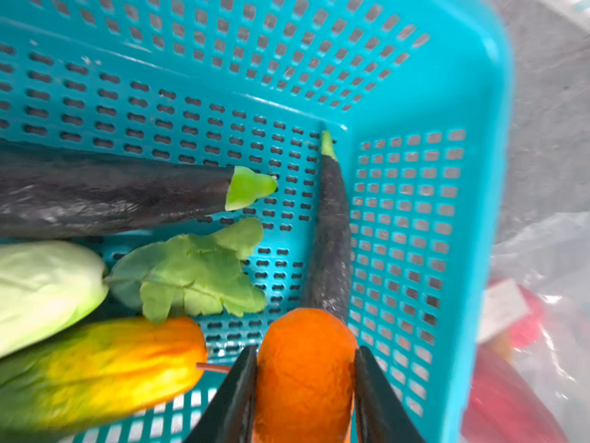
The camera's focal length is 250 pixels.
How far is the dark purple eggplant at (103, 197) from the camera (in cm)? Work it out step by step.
Actual size ≈ 3.8 cm
Opposite edges: (100, 234), (107, 154)
Size in pixels = √((107 - 100)² + (234 - 154)²) = 80 px
Depth = focal length · actual size / size in pixels = 250 · 3.8 / 80 = 11.9 cm
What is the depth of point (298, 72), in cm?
16.1
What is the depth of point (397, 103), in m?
0.176
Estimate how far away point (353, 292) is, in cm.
20.3
